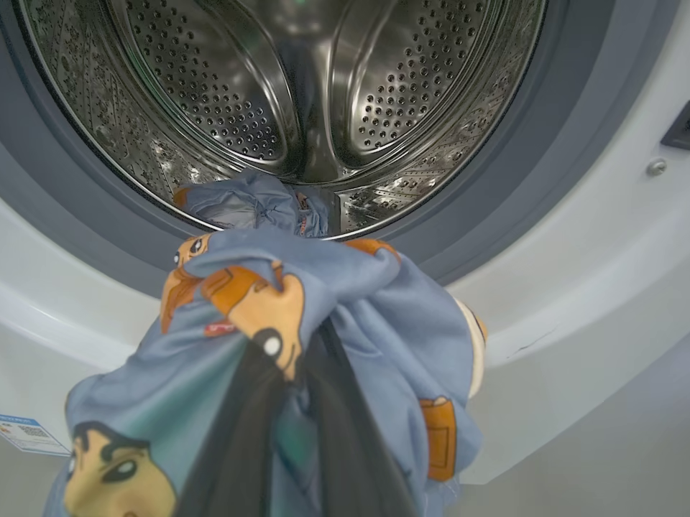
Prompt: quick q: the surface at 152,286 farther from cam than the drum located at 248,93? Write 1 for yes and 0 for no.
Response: 0

